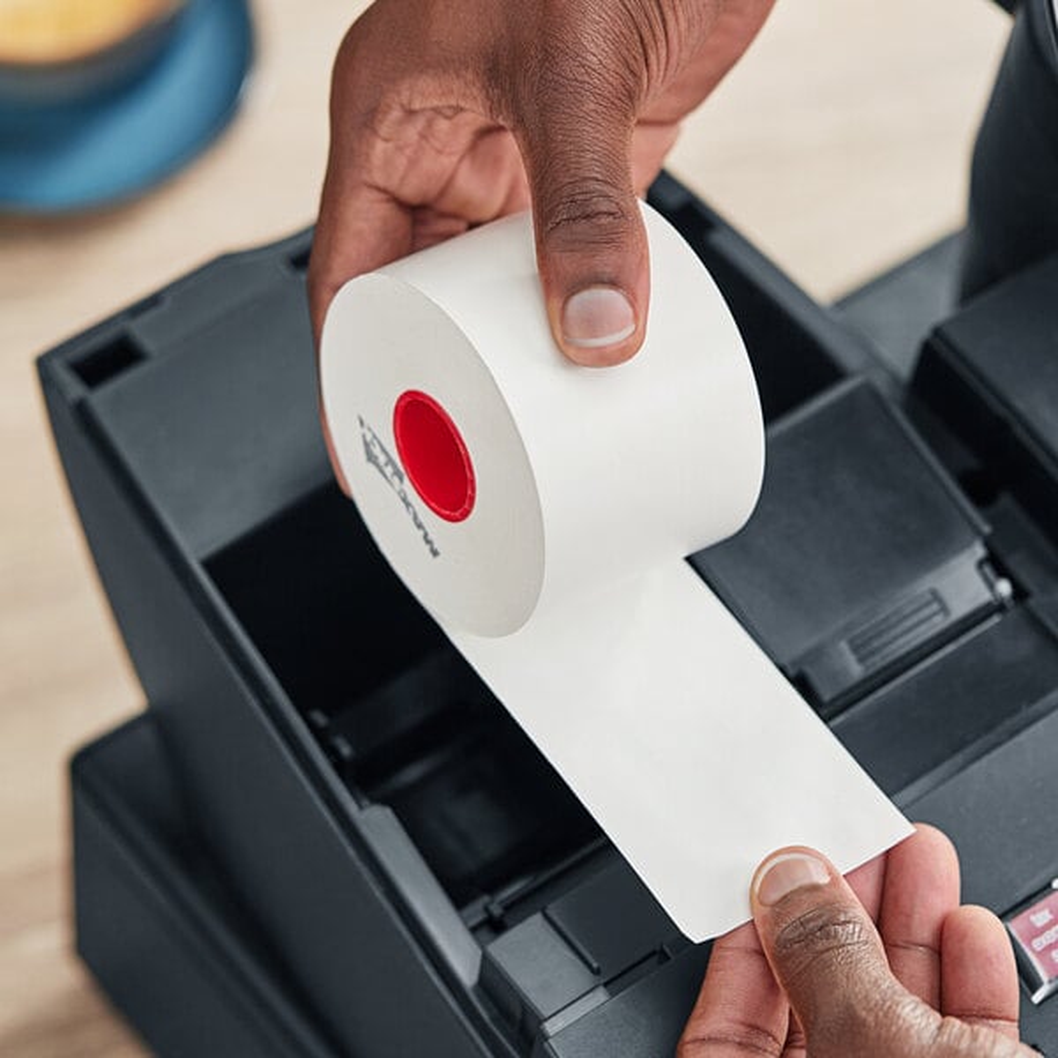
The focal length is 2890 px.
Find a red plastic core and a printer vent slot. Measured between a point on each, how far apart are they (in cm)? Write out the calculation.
Red plastic core: pixel (434, 455), depth: about 51.5 cm
Printer vent slot: pixel (898, 630), depth: about 53.5 cm
Gap in the image plane: about 9.1 cm
Depth gap = 53.5 - 51.5 = 2.0 cm
Straight-line distance = sqrt(gap in the image plane^2 + depth gap^2) = sqrt(9.1^2 + 2.0^2) = 9.3 cm
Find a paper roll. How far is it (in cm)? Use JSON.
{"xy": [591, 551], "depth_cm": 49.8}
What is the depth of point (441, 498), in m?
0.516
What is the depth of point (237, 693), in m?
0.535
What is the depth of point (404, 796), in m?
0.572
